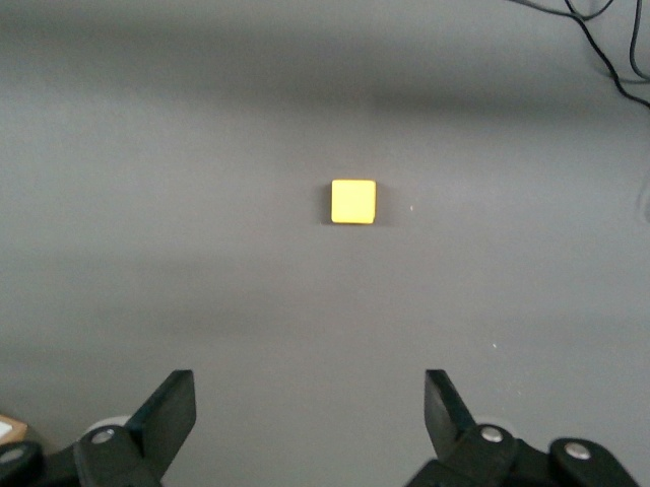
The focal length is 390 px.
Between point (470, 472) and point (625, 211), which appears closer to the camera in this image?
point (470, 472)

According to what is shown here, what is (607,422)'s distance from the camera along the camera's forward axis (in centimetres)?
58.1

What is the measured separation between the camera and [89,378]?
0.574 meters

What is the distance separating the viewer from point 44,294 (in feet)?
1.810

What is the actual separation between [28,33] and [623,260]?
0.833 m

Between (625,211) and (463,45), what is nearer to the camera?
(463,45)

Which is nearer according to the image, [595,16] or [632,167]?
[595,16]

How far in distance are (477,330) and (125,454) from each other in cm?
53.3

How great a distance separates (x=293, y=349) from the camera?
1.847 feet

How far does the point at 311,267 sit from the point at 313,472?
1.066 feet

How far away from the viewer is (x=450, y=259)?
537 millimetres

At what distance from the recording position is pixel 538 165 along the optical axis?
0.513 metres

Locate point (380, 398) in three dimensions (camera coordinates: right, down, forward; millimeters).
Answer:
(77, 226, 576)

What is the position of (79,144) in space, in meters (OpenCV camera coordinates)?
(-0.327, -0.133, 0.513)

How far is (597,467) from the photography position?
0.295ft

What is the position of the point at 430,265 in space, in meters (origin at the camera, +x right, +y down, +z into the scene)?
(0.140, 0.028, 0.539)

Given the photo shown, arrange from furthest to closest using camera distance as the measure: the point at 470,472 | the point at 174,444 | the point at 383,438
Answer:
the point at 383,438 → the point at 174,444 → the point at 470,472

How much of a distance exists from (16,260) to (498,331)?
0.684 metres

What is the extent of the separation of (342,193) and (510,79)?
26.1cm

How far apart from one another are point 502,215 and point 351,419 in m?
0.364

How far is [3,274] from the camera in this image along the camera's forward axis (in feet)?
1.794

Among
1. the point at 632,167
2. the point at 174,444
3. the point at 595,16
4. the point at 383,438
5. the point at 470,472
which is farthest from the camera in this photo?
the point at 383,438

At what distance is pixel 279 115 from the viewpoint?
0.504 m
